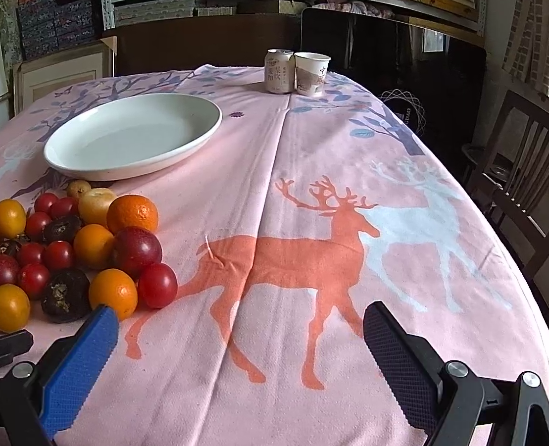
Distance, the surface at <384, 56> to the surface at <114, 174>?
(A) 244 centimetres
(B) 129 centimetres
(B)

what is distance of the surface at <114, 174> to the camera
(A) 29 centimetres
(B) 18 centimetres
(A)

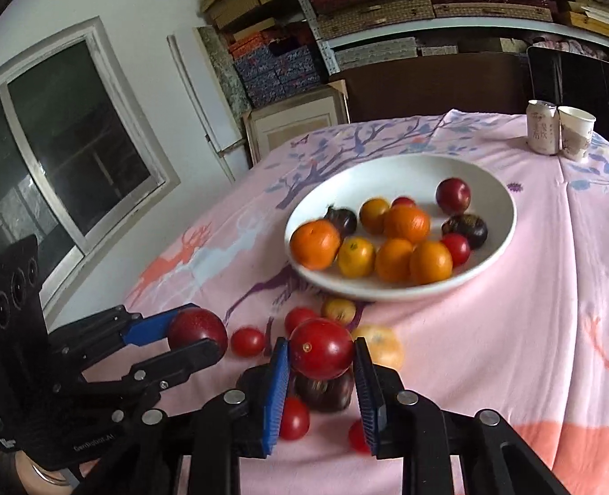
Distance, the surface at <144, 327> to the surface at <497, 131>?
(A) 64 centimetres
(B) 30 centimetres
(A)

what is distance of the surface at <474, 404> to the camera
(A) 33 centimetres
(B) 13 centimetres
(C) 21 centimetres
(B)

